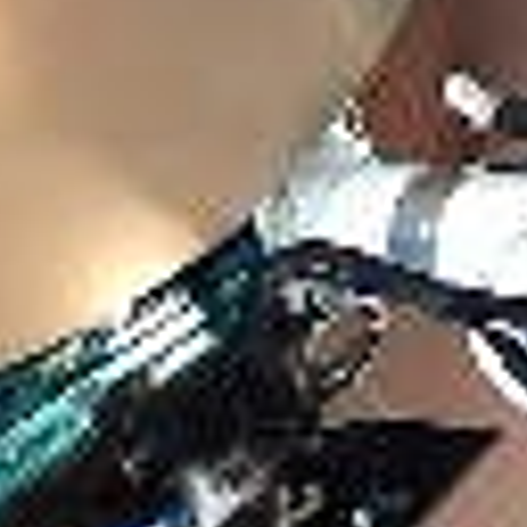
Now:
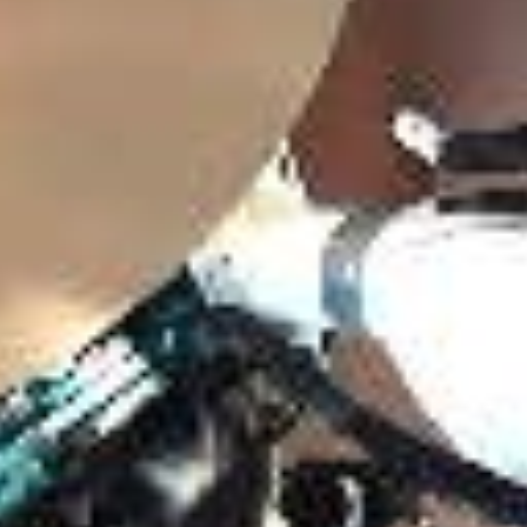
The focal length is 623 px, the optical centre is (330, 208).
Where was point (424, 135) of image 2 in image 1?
[475, 101]
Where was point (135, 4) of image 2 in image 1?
out of view
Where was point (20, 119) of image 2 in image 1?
[82, 57]
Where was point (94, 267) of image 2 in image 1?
[154, 214]
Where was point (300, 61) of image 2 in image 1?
[370, 9]
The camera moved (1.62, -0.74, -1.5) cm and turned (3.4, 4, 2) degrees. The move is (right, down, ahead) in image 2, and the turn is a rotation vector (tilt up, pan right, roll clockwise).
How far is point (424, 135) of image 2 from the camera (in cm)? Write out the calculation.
In image 1: (475, 101)
Lens distortion: small
Without the rotation = (475, 101) rotated by (-3.4, -4, -2) degrees = (426, 136)
Disparity in x = 426 - 424 = 2 px, too small to triangulate
Depth by eye: about 184.8 cm
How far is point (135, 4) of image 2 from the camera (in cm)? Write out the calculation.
In image 1: out of view, so can't triangulate
Depth by eye: about 37.8 cm
